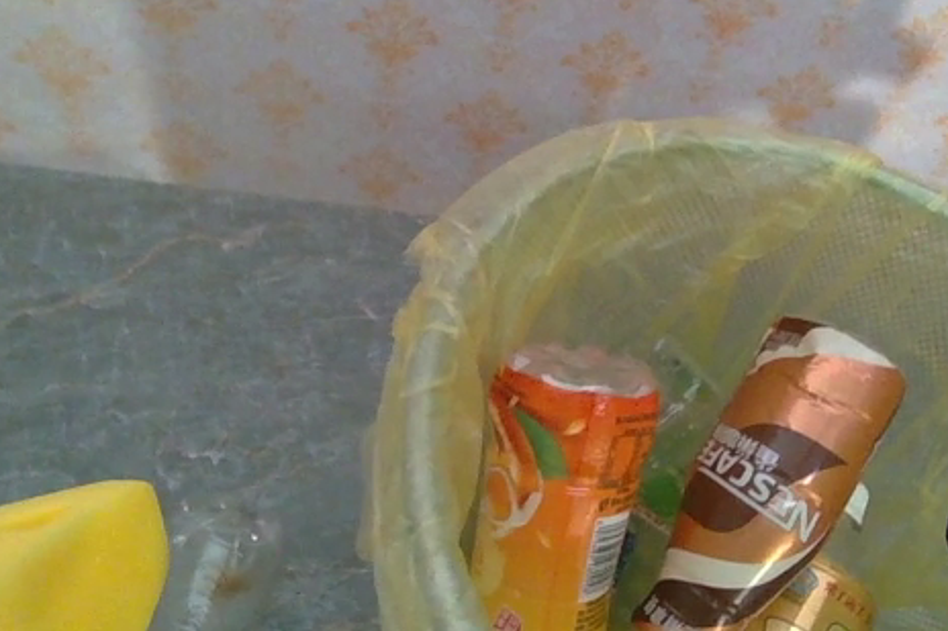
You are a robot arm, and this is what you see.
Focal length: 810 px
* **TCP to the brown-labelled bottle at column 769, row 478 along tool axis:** 15.1 centimetres
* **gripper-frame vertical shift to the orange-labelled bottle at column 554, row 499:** down: 14.3 centimetres
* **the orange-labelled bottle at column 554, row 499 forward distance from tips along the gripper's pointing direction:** 13.9 centimetres
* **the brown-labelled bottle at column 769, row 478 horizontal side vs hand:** right
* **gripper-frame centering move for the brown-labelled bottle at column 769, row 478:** right: 7.8 centimetres and down: 14.5 centimetres
